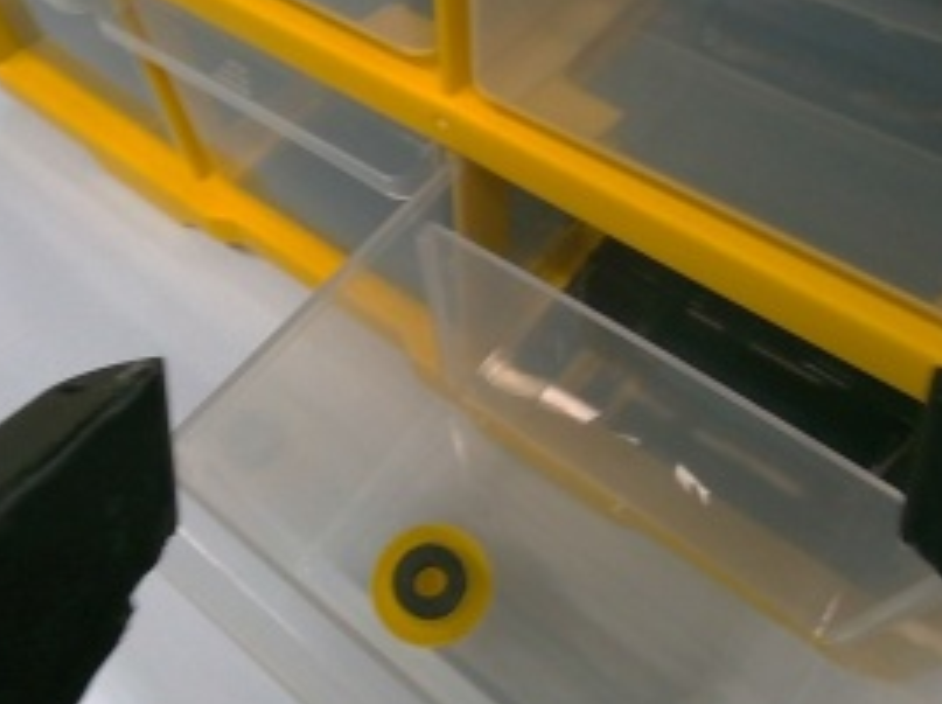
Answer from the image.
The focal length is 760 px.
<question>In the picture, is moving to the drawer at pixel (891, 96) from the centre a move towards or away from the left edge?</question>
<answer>away from</answer>
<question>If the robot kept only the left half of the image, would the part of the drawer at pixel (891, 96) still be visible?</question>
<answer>no</answer>
